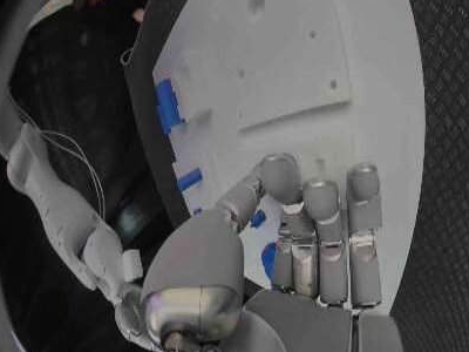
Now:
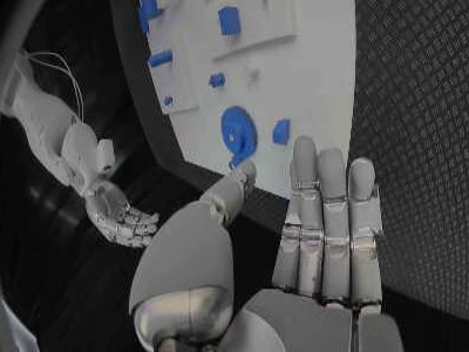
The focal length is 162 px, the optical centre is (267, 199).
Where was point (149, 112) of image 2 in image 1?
[172, 200]
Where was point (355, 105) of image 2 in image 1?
[405, 263]
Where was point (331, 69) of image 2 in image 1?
[387, 237]
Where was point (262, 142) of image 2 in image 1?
hidden
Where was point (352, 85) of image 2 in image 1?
[405, 250]
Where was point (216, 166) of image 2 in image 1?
[251, 277]
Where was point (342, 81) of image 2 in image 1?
[397, 247]
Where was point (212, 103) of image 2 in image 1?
[250, 232]
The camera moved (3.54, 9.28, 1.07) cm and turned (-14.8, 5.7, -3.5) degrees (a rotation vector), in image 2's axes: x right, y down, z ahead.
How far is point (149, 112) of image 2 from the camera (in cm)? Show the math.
Match in image 1: (172, 200)
Lens distortion: too large to triangulate
Depth by eye ≈ 41.2 cm
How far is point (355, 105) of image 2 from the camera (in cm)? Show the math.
Match in image 1: (405, 263)
Lens distortion: too large to triangulate
Depth by eye ≈ 12.6 cm
